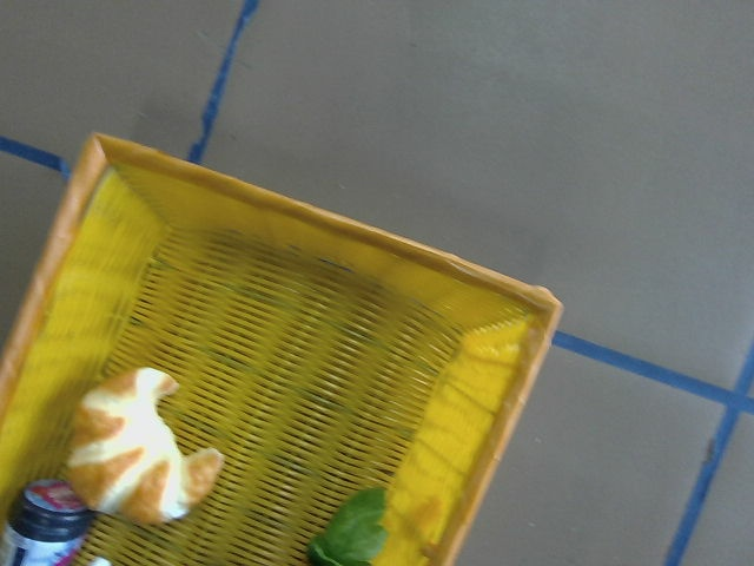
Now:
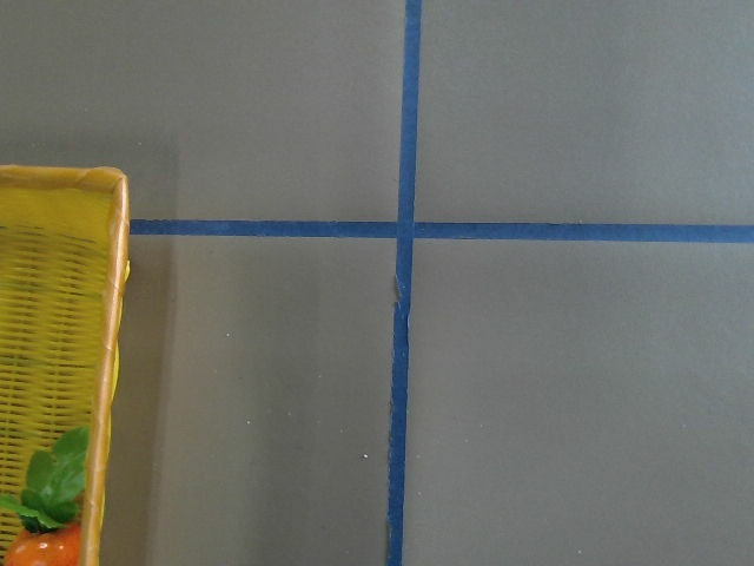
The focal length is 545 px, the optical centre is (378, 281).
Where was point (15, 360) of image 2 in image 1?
[323, 400]
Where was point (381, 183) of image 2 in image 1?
[729, 350]
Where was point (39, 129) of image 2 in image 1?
[404, 176]
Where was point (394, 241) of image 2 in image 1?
[722, 407]
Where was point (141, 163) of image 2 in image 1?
[502, 249]
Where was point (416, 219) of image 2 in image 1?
[749, 395]
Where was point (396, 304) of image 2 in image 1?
[705, 464]
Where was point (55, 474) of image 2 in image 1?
[355, 532]
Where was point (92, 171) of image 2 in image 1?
[534, 290]
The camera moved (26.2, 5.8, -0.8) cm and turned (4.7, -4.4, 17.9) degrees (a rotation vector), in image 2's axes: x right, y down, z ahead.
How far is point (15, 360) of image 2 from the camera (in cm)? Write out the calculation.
Match in image 1: (323, 400)
Lens distortion: small
Corrected for the turn = (323, 400) rotated by (-4.7, 4.4, -17.9) degrees = (411, 452)
Parallax in x = 411 − 15 = 396 px
Pixels from centre = 411 − 378 = 33 px
Depth = (focal length × move right − pixels from centre × move ahead) ÷ parallax = (545 × 26.2 − 33 × (-0.8)) ÷ 396 = (14279 − (-26.4)) ÷ 396 = 14305.4 ÷ 396 = 36.1 cm
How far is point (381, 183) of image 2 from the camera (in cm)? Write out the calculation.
Match in image 1: (729, 350)
Lens distortion: small
Corrected for the turn = (729, 350) rotated by (-4.7, 4.4, -17.9) degrees = (805, 275)
Parallax in x = 805 − 381 = 424 px
Pixels from centre = 805 − 378 = 427 px
Depth = (focal length × move right − pixels from centre × move ahead) ÷ parallax = (545 × 26.2 − 427 × (-0.8)) ÷ 424 = (14279 − (-341.6)) ÷ 424 = 14620.6 ÷ 424 = 34.5 cm
